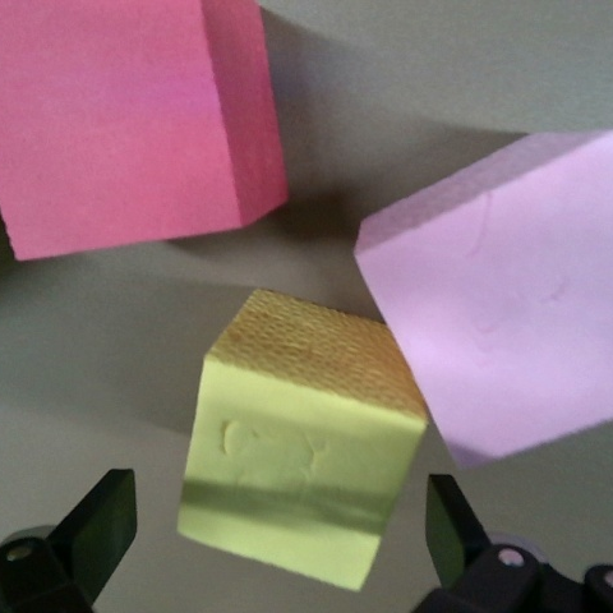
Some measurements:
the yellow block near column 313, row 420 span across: 5.8 centimetres
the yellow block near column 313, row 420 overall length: 8.2 centimetres
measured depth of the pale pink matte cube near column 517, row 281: 10.9 centimetres
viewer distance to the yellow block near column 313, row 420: 12.8 centimetres
